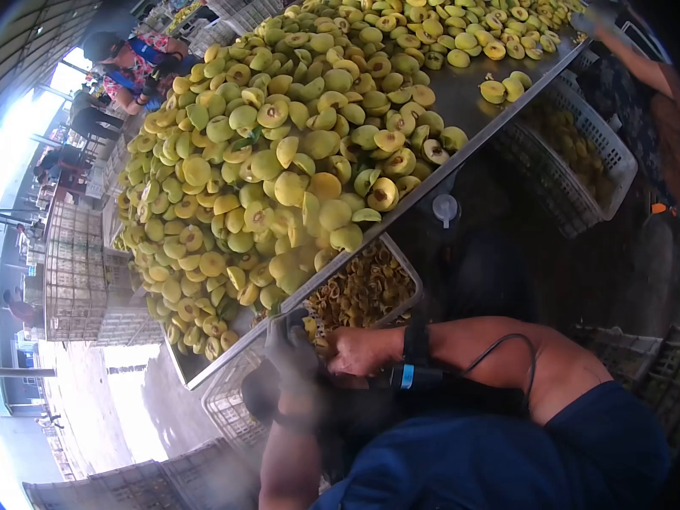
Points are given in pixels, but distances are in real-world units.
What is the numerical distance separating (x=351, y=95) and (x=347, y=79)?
0.037 m

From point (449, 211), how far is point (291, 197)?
0.401m

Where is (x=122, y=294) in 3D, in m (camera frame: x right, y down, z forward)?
(-0.915, 0.156, 0.810)

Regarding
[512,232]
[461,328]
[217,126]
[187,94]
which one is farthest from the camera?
[512,232]

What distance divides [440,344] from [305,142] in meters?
0.394

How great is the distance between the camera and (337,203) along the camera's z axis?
0.428 meters

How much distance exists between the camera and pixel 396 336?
1.095 feet

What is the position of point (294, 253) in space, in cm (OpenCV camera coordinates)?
(-9.2, -0.3, 52.3)

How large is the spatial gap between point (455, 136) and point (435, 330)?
0.372m

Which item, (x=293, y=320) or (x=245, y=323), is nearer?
(x=293, y=320)

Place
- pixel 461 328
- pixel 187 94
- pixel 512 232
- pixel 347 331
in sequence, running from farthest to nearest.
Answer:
pixel 512 232, pixel 187 94, pixel 347 331, pixel 461 328

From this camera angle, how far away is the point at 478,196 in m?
0.781

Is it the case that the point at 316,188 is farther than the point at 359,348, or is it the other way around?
the point at 316,188

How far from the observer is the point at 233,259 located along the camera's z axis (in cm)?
57.0

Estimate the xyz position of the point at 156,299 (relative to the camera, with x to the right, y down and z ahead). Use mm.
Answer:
(-559, 131, 646)

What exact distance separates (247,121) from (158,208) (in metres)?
0.301

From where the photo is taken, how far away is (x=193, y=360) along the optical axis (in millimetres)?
600

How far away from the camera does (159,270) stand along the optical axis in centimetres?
54.0

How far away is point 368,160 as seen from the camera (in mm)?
477

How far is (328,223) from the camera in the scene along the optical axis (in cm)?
43.6

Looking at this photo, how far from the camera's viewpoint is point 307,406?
385 mm

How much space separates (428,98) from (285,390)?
645 mm

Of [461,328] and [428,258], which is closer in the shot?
[461,328]
